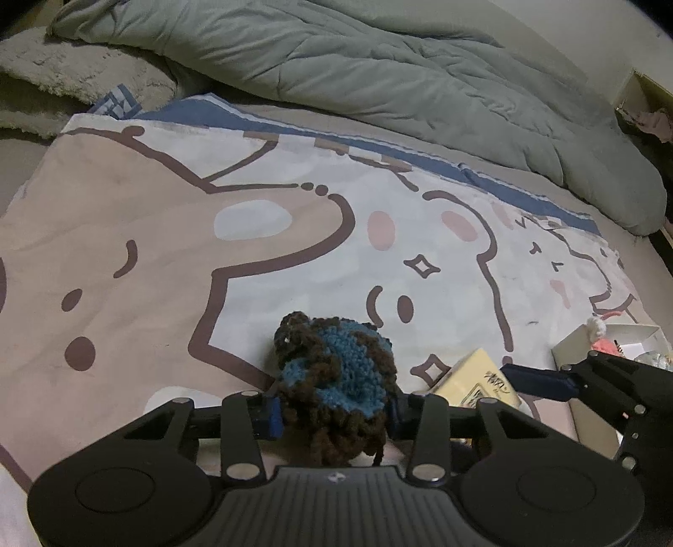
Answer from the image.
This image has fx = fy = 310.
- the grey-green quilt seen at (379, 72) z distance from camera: 41.3 cm
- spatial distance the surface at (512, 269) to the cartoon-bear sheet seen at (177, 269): 33.3 cm
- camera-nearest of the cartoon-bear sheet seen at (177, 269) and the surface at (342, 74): the cartoon-bear sheet seen at (177, 269)
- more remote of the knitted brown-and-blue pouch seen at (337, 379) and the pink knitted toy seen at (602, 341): the pink knitted toy
